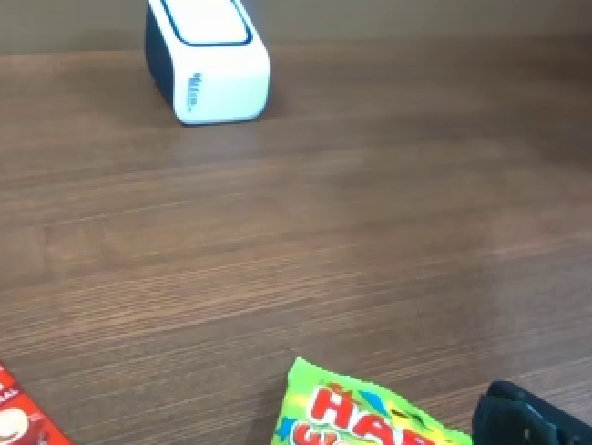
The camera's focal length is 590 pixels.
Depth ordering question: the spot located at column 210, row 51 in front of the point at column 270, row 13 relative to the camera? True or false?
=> True
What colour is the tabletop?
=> Brown
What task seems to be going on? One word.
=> Grasping
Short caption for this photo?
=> Snack packets and a white device on a table
